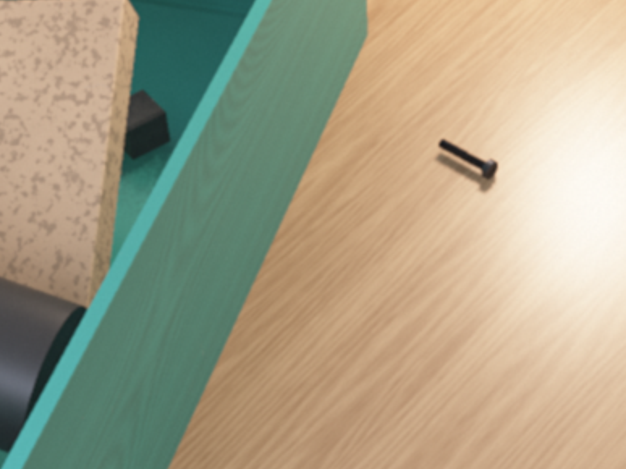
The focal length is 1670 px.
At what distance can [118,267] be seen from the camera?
1.960ft

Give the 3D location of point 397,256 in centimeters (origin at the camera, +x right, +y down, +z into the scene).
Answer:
(3.8, 1.0, 75.9)

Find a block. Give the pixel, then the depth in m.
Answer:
[144, 125], 0.798 m

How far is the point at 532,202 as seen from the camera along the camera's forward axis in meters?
0.78

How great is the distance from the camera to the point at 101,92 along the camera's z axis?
0.69 m

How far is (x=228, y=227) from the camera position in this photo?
70.2 cm

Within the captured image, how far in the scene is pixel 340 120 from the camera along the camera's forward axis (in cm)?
82.5

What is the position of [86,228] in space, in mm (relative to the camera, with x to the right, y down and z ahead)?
(-91, -2, 671)

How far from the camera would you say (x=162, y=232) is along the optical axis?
62.4 cm

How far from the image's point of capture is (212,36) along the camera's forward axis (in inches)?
34.34

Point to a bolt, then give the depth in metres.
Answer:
(471, 159), 0.790 metres

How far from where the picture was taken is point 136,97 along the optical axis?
2.652 feet
